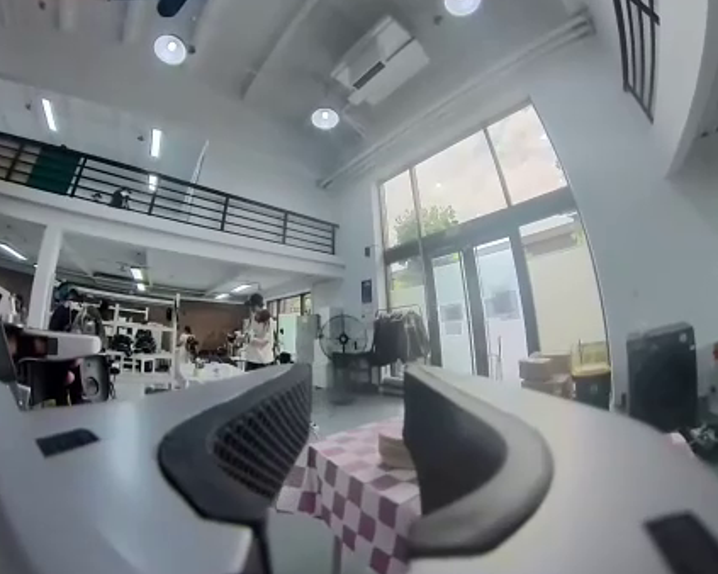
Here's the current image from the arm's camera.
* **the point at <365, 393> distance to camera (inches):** 183.1
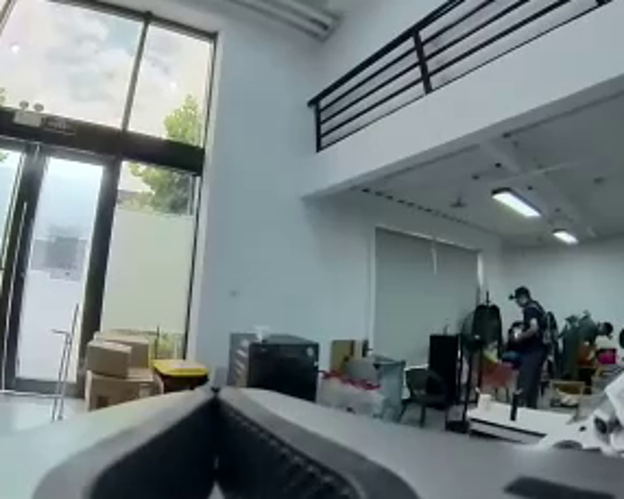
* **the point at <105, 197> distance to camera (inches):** 105.6
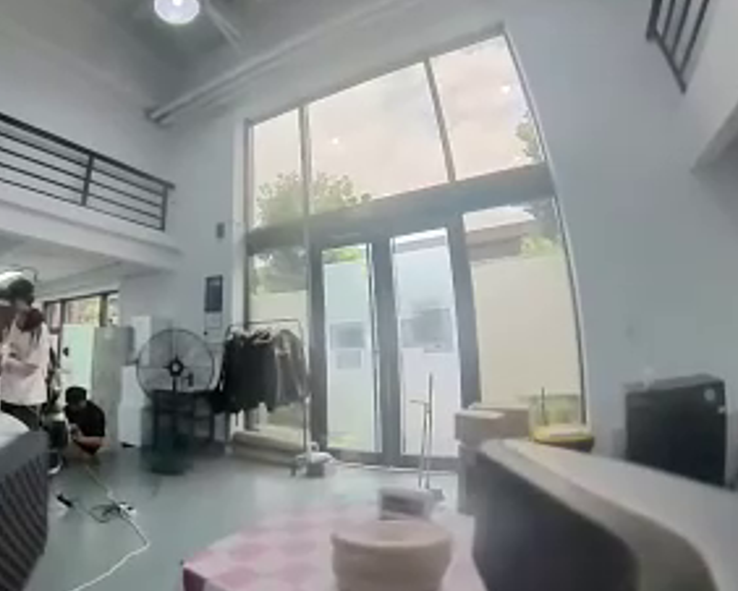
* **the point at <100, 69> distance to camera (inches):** 152.3
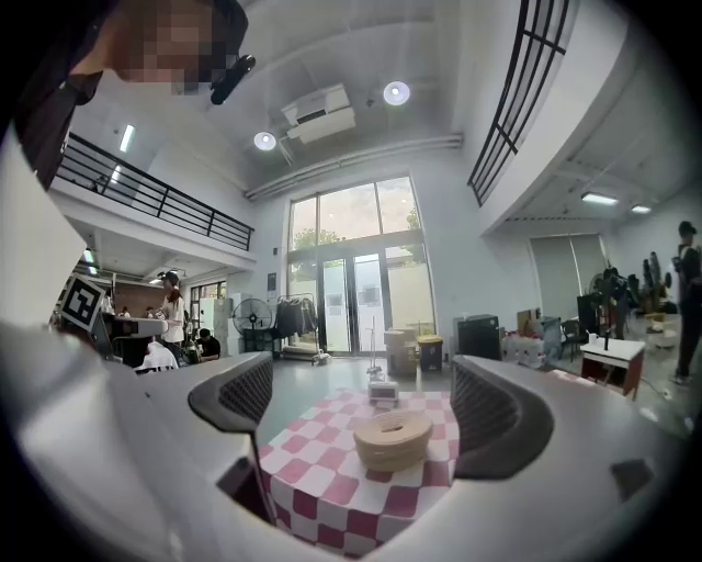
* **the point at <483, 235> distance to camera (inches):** 112.0
